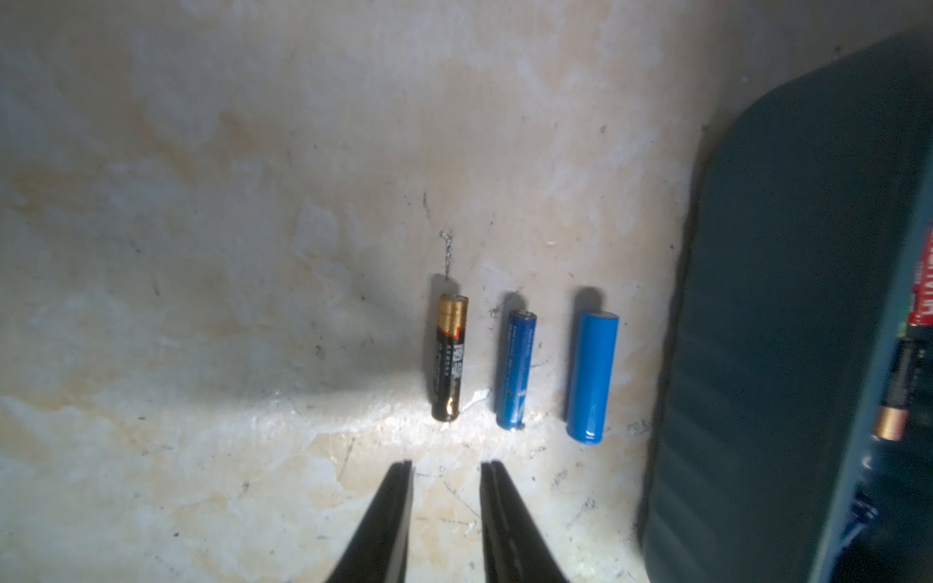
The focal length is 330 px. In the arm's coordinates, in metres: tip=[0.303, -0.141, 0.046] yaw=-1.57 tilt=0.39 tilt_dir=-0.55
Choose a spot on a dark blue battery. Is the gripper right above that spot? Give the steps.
Dark blue battery: pixel (515, 371)
Going straight down, the gripper lands at: (439, 418)
Error right in the image ~ 0.027 m
Error up in the image ~ 0.019 m
Image right, in the arm's axes = (cos(yaw), sin(yaw)) = (cos(-1.57), sin(-1.57)) = (0.001, -1.000)
Image up, in the arm's axes = (-sin(yaw), cos(yaw)) = (1.000, 0.001)
Move = error right * image right + error up * image up = 0.027 * (0.001, -1.000) + 0.019 * (1.000, 0.001) = (0.019, -0.027) m
Target = tip + move = (0.303, -0.141) + (0.019, -0.027) = (0.322, -0.168) m
Length of the move = sqrt(0.019**2 + (-0.027)**2) = 0.033 m
Lined up (within 0.02 m)? 0.033 >= 0.02, so no
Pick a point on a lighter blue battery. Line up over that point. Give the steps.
Lighter blue battery: pixel (592, 375)
Going straight down, the gripper lands at: (439, 418)
Error right in the image ~ 0.056 m
Error up in the image ~ 0.016 m
Image right, in the arm's axes = (cos(yaw), sin(yaw)) = (cos(-1.57), sin(-1.57)) = (0.001, -1.000)
Image up, in the arm's axes = (-sin(yaw), cos(yaw)) = (1.000, 0.001)
Move = error right * image right + error up * image up = 0.056 * (0.001, -1.000) + 0.016 * (1.000, 0.001) = (0.016, -0.056) m
Target = tip + move = (0.303, -0.141) + (0.016, -0.056) = (0.319, -0.197) m
Length of the move = sqrt(0.016**2 + (-0.056)**2) = 0.058 m
Lined up before the move (within 0.02 m)? 0.058 >= 0.02, so no
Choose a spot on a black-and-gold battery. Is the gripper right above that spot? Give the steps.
Black-and-gold battery: pixel (450, 359)
Going straight down, the gripper lands at: (439, 418)
Error right in the image ~ 0.002 m
Error up in the image ~ 0.026 m
Image right, in the arm's axes = (cos(yaw), sin(yaw)) = (cos(-1.57), sin(-1.57)) = (0.001, -1.000)
Image up, in the arm's axes = (-sin(yaw), cos(yaw)) = (1.000, 0.001)
Move = error right * image right + error up * image up = 0.002 * (0.001, -1.000) + 0.026 * (1.000, 0.001) = (0.026, -0.002) m
Target = tip + move = (0.303, -0.141) + (0.026, -0.002) = (0.329, -0.143) m
Length of the move = sqrt(0.026**2 + (-0.002)**2) = 0.026 m
Lined up (within 0.02 m)? 0.026 >= 0.02, so no
